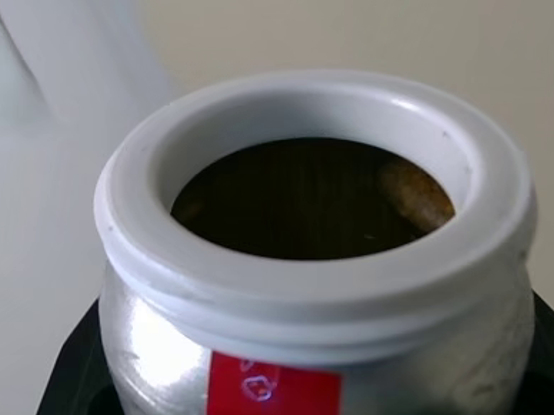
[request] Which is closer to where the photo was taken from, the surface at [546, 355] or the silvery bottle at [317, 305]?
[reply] silvery bottle at [317, 305]
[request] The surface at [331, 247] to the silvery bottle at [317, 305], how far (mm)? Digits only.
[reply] 44
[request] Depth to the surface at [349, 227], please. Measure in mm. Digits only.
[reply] 98
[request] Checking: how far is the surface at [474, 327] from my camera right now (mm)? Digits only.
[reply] 65
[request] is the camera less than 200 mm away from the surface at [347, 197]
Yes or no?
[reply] yes
